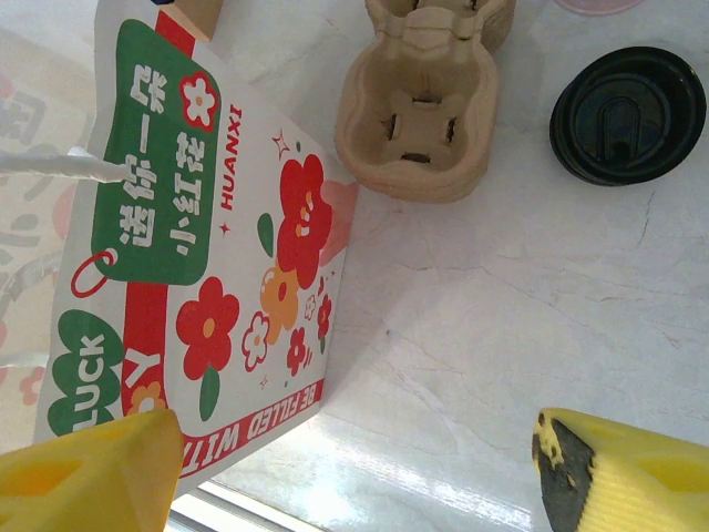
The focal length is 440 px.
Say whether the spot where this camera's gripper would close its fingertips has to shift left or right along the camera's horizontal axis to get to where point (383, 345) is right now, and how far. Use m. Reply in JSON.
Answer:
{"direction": "right", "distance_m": 0.028}

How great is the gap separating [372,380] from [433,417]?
0.189ft

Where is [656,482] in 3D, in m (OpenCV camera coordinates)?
(0.044, 0.031, 0.062)

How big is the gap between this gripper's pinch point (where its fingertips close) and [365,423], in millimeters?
292

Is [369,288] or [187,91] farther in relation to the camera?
[369,288]

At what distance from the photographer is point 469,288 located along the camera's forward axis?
13.96 inches

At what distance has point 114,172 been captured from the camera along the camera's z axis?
0.481ft

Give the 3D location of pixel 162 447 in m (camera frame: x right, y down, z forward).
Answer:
(-0.037, 0.036, 0.086)

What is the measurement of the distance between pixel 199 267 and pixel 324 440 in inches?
9.47

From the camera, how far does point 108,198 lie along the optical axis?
14.9 centimetres

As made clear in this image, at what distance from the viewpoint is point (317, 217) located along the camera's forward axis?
311 millimetres

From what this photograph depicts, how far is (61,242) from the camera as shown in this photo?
26.1cm

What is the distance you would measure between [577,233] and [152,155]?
0.30 meters

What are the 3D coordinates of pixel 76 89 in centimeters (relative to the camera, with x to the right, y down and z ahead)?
(-15.6, -10.2, 24.7)

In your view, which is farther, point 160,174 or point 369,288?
point 369,288

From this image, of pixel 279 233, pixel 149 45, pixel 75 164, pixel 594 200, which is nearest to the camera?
pixel 75 164

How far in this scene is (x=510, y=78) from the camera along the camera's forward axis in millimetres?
363

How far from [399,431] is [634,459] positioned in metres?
0.31

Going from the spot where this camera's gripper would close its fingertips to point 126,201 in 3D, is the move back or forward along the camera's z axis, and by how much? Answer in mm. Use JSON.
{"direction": "forward", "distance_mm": 63}

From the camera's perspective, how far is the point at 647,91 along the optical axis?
30.5 cm

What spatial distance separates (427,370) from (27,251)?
287 mm

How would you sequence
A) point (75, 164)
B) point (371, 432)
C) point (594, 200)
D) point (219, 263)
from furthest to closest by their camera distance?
point (371, 432) → point (594, 200) → point (219, 263) → point (75, 164)

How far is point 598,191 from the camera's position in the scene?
0.33 m

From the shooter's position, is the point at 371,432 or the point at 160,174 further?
the point at 371,432

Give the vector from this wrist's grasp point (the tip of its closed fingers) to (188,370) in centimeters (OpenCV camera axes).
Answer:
(-7.2, 1.0, 9.8)

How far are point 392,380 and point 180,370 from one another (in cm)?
21.6

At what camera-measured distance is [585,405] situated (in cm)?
32.2
